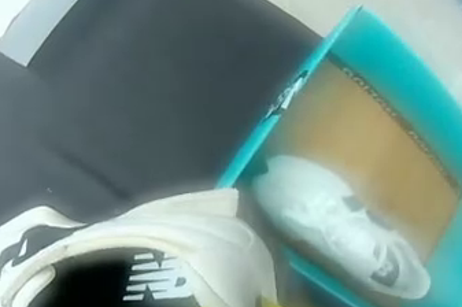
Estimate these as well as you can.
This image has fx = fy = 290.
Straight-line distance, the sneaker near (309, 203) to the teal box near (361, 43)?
22.5 cm
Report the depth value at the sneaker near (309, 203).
36.8 cm
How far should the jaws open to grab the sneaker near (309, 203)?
8.3 cm
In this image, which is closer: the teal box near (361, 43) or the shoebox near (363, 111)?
the teal box
